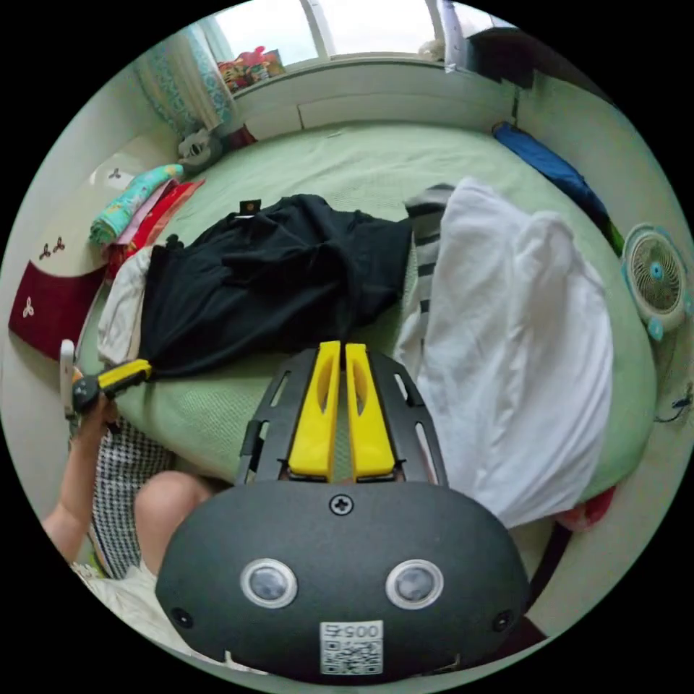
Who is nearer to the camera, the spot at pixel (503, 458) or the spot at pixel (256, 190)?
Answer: The spot at pixel (503, 458)
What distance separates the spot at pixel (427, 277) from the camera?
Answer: 0.194 metres
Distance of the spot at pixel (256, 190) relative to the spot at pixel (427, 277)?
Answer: 0.790 metres
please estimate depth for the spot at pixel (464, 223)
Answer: 0.165 metres
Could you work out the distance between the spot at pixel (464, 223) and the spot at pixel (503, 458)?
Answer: 0.242 metres
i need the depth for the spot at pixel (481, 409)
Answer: 0.160 metres
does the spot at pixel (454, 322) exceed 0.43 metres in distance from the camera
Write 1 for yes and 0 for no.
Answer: 0
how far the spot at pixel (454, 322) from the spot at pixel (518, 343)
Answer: 0.067 metres
